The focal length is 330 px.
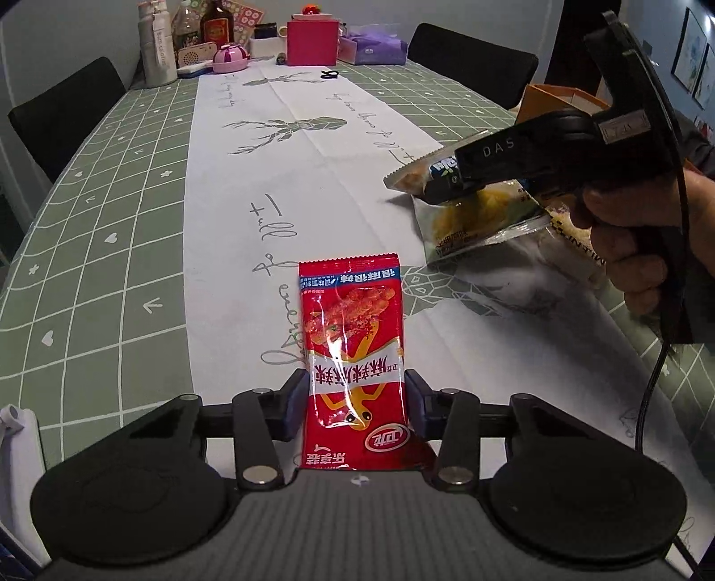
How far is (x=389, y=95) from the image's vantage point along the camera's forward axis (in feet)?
1.609

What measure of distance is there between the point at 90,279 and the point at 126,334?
79 mm

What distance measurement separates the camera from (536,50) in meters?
1.026

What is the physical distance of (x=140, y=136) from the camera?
36.8cm

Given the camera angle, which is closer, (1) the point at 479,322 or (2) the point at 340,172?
(1) the point at 479,322

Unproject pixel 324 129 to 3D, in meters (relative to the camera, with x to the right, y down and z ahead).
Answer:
(-0.043, -0.209, 0.371)

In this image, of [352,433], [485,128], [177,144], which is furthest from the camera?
[485,128]

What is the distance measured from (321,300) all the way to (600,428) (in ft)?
0.607

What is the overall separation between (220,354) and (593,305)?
0.272m

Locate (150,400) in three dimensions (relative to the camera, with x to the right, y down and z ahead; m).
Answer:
(-0.114, 0.055, 0.150)

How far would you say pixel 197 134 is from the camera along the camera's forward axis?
1.180ft

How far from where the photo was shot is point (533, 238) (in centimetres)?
26.3

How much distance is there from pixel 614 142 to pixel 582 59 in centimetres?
260.3

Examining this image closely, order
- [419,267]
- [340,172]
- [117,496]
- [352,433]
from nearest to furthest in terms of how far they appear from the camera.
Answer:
[117,496]
[352,433]
[419,267]
[340,172]

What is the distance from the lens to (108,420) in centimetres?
13.8

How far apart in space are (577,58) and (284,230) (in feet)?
8.765

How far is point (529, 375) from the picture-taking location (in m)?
0.179

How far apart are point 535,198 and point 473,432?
189 millimetres

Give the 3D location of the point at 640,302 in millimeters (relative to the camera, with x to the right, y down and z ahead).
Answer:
(159, 2, 138)

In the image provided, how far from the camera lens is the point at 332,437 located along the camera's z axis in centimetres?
12.0

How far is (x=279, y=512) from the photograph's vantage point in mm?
50

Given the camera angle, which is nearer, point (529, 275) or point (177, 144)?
point (529, 275)

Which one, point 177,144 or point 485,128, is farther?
point 485,128
